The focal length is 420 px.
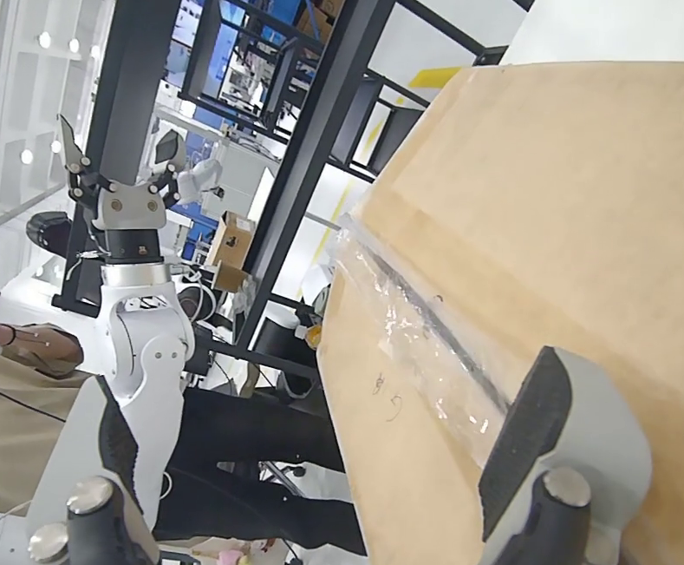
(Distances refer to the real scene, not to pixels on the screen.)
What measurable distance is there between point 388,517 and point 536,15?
59.5 cm

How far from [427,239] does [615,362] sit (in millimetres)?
132

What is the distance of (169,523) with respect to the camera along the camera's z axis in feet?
2.754

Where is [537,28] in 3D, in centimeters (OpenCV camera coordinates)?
(23.2, -30.0, 51.8)

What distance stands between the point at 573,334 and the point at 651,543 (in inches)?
2.53

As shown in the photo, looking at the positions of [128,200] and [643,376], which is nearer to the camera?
[643,376]

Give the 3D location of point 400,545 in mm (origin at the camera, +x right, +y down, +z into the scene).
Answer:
(27, 126, 187)

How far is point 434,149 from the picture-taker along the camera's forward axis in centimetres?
27.5

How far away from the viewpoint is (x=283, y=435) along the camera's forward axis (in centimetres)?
96.0

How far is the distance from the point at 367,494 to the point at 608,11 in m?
0.493

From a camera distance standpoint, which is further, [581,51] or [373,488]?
[581,51]

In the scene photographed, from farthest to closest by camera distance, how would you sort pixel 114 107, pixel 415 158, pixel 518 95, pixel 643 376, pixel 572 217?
pixel 114 107, pixel 415 158, pixel 518 95, pixel 572 217, pixel 643 376

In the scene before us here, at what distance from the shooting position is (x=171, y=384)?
18.77 inches

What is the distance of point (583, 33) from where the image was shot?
441 mm

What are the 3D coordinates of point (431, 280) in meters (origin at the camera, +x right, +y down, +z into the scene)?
(0.046, 0.001, 0.222)

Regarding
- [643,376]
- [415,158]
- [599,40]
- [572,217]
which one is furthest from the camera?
[599,40]

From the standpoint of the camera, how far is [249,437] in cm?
91.1

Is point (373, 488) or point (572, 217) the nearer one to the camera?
point (572, 217)

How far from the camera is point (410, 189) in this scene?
283 millimetres

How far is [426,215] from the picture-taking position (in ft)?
0.832

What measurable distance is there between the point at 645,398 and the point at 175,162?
1.622 ft

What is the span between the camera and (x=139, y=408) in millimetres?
464

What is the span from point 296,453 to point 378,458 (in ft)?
2.726
